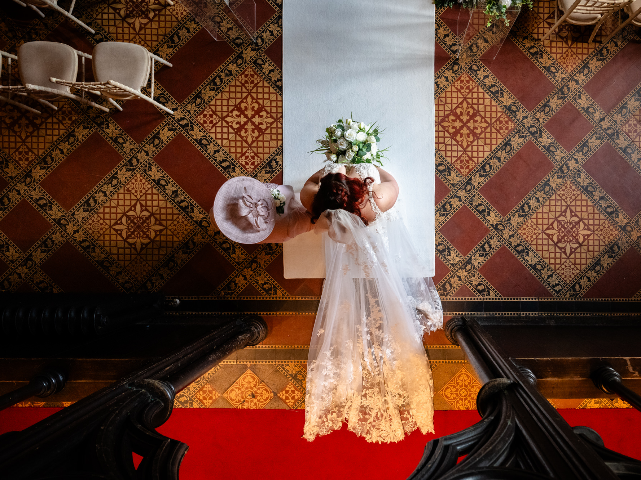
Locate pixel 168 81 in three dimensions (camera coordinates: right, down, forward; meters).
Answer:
(-1.47, -1.54, 3.57)

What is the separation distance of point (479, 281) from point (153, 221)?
3.24 m

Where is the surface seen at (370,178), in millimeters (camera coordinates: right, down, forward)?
(339, -412, 2418)

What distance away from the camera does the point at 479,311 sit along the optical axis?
3.45 metres

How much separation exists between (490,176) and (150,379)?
3266 millimetres

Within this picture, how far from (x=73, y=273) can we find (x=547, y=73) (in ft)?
16.5

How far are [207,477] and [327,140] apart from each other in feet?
10.1

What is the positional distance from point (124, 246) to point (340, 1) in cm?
317

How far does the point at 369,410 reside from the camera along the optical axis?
8.35 feet

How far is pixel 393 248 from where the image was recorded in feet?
8.84

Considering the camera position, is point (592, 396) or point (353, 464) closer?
point (592, 396)

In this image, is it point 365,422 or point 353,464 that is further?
point 353,464

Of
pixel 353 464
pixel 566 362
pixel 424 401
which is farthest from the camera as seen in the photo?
pixel 353 464

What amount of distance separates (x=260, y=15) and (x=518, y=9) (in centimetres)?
234

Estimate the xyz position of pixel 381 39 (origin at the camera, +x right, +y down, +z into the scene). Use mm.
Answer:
(581, -1921, 3435)

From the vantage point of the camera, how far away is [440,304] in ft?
8.96

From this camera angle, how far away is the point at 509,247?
3.47 meters

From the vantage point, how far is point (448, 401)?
3381mm

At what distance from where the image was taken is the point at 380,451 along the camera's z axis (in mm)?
3115

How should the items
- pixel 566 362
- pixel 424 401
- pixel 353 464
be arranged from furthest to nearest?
pixel 353 464 > pixel 424 401 > pixel 566 362

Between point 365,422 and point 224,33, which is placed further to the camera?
point 224,33

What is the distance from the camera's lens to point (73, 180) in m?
3.61

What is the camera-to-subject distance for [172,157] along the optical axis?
3.59 metres
